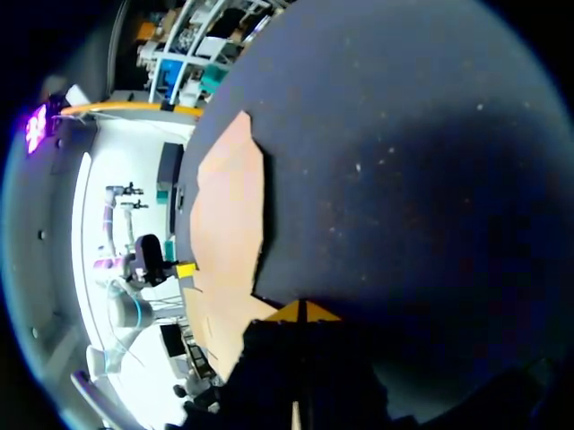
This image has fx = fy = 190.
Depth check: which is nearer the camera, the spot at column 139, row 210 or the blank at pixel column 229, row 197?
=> the blank at pixel column 229, row 197
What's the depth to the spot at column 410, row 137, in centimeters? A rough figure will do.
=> Maybe 6 centimeters.
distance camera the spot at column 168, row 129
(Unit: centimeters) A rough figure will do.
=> 242 centimeters from the camera.
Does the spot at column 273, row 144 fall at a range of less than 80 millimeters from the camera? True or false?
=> false
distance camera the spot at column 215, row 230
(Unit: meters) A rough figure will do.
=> Its depth is about 0.21 meters.
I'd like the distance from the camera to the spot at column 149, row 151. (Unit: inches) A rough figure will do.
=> Roughly 87 inches from the viewpoint.
